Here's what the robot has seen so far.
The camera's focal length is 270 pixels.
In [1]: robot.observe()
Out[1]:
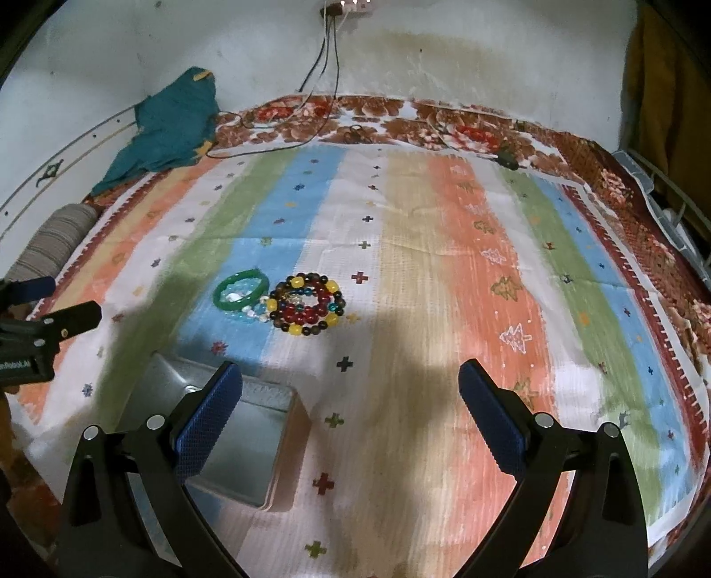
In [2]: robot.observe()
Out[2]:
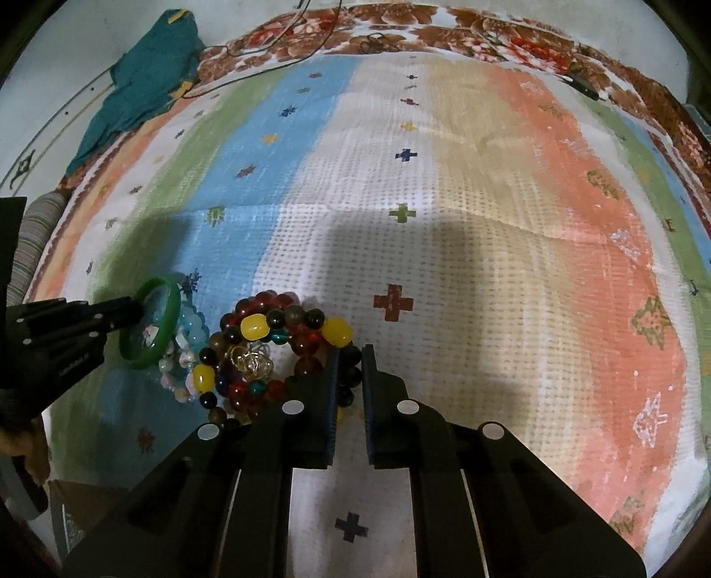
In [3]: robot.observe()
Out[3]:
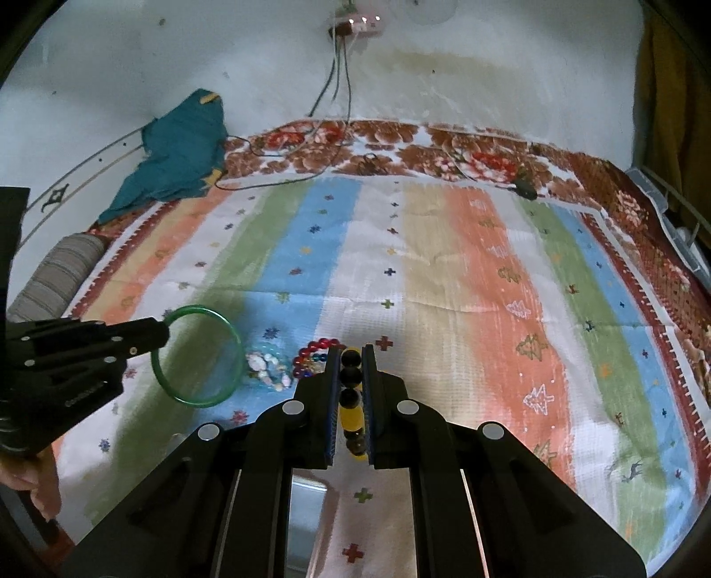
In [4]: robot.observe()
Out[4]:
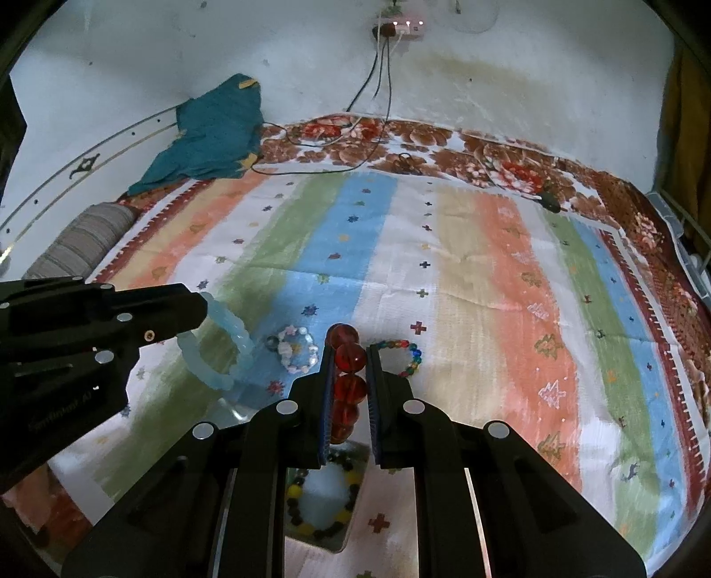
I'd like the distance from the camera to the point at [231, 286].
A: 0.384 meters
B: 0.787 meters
A
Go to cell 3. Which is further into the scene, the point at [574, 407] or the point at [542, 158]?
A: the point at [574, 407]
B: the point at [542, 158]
B
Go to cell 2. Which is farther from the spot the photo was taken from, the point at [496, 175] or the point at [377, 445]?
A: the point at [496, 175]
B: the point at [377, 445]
A
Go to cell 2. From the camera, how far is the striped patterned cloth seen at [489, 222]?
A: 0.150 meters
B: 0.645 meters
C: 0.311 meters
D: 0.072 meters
A
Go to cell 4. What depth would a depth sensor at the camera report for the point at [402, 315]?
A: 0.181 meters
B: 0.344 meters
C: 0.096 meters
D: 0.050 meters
B
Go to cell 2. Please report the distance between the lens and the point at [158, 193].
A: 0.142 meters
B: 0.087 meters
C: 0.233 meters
C
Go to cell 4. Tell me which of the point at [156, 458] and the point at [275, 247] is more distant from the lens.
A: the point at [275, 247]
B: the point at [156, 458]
A
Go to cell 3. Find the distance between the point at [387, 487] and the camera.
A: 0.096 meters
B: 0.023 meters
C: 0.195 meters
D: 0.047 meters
C
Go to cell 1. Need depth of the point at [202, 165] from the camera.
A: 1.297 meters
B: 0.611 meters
B
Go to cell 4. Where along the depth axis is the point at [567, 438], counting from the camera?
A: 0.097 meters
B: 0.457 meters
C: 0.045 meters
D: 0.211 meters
D
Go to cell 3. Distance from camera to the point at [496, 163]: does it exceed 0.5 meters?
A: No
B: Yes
B
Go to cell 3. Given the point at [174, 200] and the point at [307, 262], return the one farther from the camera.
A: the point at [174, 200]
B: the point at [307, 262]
A
